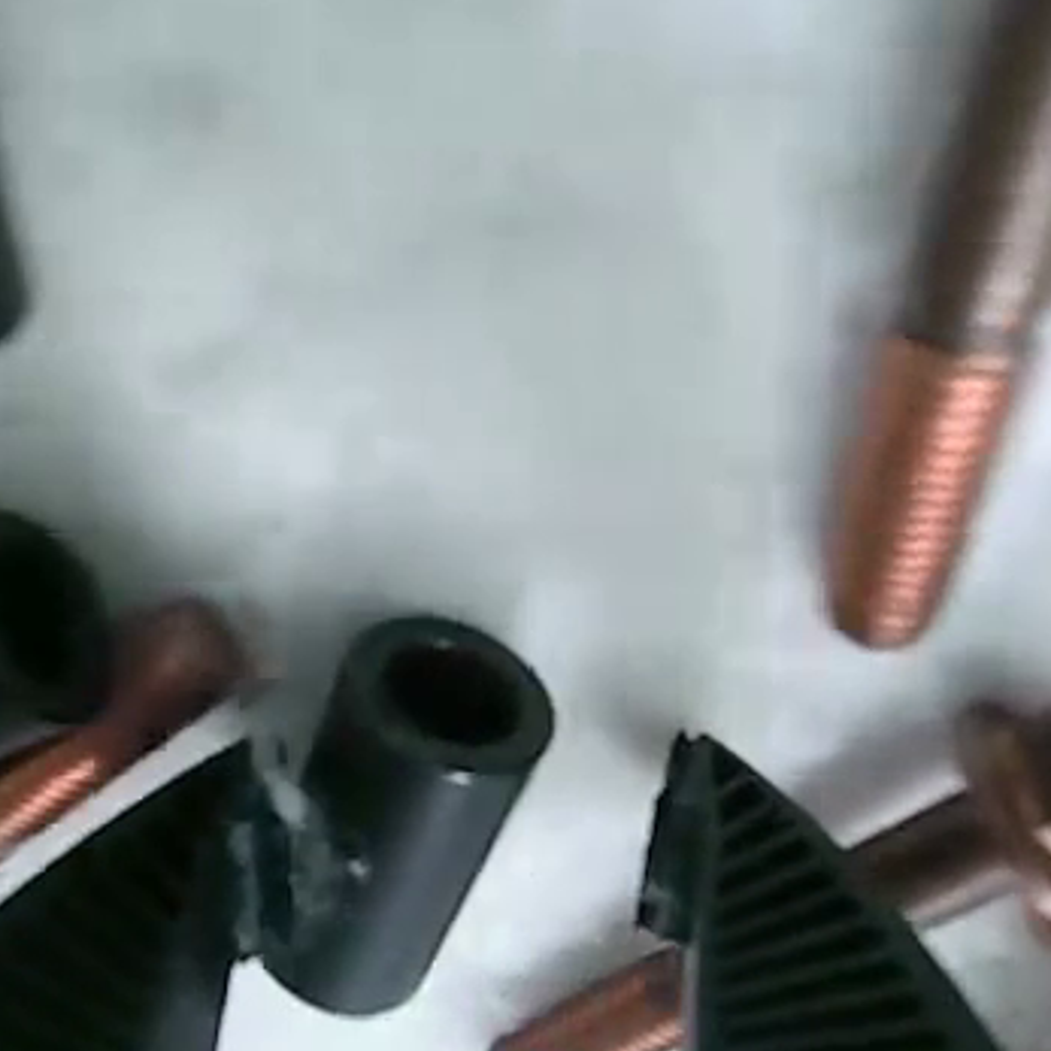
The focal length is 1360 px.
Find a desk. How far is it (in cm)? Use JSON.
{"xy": [325, 146], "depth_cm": 10.0}
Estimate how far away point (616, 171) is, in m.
0.10
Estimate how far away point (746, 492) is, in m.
0.12
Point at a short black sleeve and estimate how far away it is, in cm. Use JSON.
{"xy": [413, 813], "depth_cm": 12.3}
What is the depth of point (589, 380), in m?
0.11
